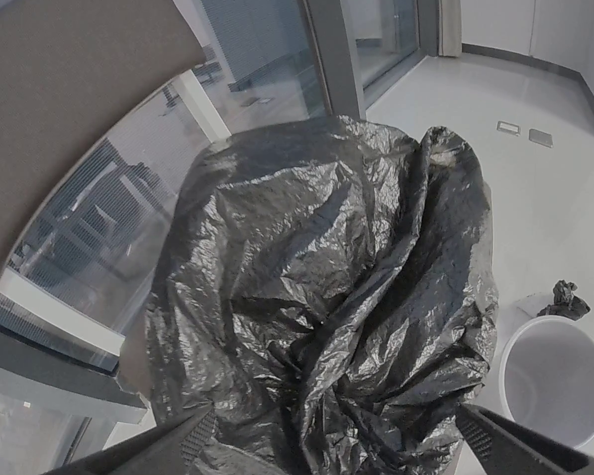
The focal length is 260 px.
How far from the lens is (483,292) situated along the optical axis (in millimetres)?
141

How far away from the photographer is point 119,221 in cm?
67.7

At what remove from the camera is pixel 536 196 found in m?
0.720

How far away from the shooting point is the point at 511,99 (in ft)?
3.898

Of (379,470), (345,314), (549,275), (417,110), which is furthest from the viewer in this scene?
(417,110)

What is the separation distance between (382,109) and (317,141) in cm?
137.0

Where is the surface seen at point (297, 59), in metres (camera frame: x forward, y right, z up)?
(1.008, -0.012, 0.758)

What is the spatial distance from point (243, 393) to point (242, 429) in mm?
21

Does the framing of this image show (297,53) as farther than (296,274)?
Yes

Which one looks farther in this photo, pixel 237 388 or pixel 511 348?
pixel 511 348

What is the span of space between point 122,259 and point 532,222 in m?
1.315

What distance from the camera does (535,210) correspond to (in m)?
0.687

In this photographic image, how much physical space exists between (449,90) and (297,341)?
72.10 inches

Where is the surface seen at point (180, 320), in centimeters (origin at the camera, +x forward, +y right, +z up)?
(13.6, -6.7, -4.5)

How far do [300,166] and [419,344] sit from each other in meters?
0.146

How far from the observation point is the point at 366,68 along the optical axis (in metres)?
1.401

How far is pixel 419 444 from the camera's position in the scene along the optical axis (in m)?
0.096

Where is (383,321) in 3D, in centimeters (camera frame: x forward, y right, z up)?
(15.8, 5.7, -5.4)

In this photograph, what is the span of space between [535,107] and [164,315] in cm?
195.4

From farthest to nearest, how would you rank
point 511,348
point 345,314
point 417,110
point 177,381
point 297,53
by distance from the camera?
1. point 417,110
2. point 297,53
3. point 511,348
4. point 345,314
5. point 177,381

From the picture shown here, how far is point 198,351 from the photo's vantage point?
0.430ft

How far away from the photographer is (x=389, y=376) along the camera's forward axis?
139 mm

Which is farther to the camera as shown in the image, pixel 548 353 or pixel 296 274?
pixel 548 353
